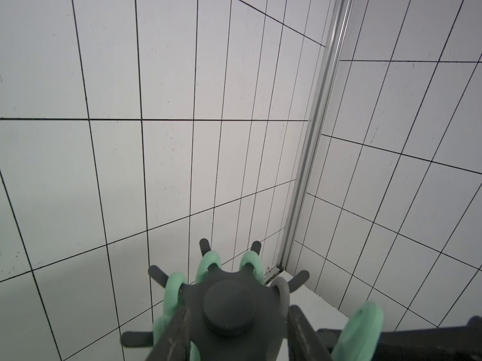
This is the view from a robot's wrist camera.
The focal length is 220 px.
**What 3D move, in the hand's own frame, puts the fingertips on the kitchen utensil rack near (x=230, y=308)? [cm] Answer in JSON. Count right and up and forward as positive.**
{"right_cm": -0.3, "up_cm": 0.1, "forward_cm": 0.2}

